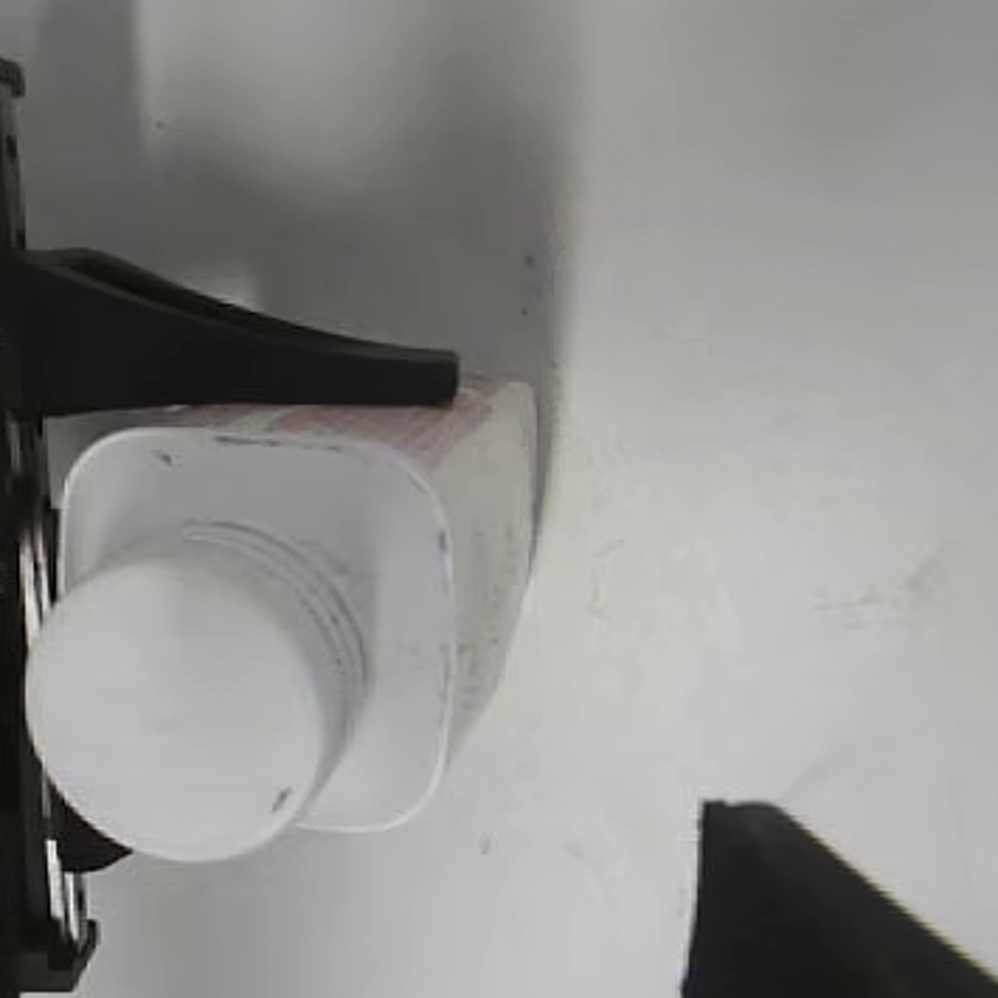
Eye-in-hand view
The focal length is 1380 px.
- Where do I need to move, side to side and up and down, to be pointing at the bottle at (271, 645)? I need it in cm. Answer in a sentence.
- For the TCP to aim directly at the bottle at (271, 645), the required in-plane correction is 0.9 centimeters to the left and 0.5 centimeters up.
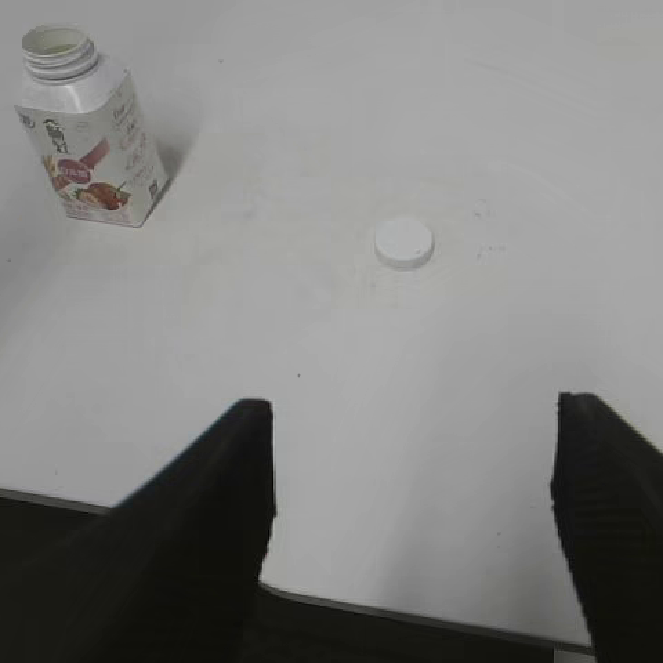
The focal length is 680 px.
- Where do I need to move, side to side and up and down, to be pointing at the bottle at (80, 111)? I need it in cm. Answer in a sentence.
- For the TCP to aim directly at the bottle at (80, 111), the required in-plane correction is 16.5 centimeters to the left and 2.0 centimeters up.
